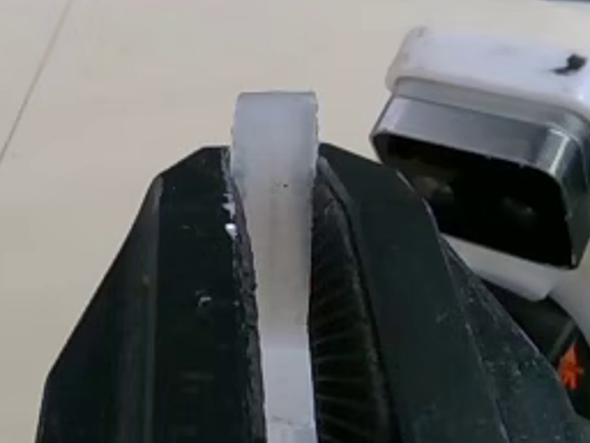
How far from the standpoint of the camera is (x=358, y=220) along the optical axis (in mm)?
81

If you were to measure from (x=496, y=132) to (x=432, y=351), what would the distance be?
4.70 inches

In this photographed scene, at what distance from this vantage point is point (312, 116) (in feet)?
0.316

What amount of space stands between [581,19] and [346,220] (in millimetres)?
619

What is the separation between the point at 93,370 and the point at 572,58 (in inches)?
5.71

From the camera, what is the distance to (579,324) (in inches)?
8.95

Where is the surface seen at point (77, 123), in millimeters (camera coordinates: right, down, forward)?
(-119, -53, 486)

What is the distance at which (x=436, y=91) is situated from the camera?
186 mm

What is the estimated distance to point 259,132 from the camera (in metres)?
0.094

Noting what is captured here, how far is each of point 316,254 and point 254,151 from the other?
0.012 meters

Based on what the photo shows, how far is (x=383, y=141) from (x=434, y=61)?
19 millimetres

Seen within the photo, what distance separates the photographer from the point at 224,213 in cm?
8.2

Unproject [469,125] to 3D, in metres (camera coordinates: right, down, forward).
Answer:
(0.034, -0.019, 0.183)

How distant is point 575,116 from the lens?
0.593 feet

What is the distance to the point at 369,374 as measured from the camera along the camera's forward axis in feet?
0.224

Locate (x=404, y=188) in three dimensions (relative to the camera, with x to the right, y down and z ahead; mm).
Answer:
(10, -3, 88)

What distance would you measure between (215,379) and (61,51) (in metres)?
0.507

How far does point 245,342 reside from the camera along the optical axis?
0.068 meters
